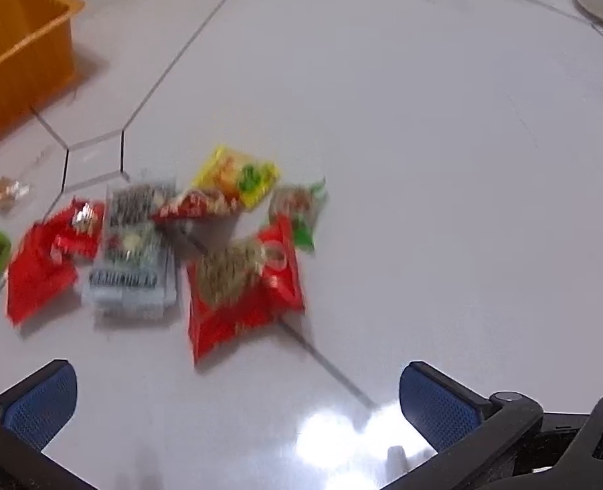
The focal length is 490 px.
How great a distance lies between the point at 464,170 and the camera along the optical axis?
0.272m

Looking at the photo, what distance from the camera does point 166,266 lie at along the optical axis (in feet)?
0.782

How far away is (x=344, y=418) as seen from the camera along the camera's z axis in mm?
201

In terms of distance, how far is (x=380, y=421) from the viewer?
0.649 feet

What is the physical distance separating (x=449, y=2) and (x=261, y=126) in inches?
8.69

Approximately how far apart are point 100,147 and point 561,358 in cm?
31.6

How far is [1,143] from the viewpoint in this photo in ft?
1.182

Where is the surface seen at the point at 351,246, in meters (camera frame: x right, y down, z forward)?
(0.025, 0.001, 0.253)

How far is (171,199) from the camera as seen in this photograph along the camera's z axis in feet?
0.853

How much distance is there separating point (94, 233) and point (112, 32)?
11.16 inches

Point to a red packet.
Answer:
(243, 298)

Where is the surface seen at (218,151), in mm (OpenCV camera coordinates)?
(-50, -57, 297)

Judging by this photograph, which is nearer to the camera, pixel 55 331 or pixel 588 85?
pixel 55 331

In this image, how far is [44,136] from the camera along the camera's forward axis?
35.3cm

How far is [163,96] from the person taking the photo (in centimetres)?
35.7

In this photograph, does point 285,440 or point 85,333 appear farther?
point 85,333

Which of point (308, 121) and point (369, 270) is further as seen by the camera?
point (308, 121)

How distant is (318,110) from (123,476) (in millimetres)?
244
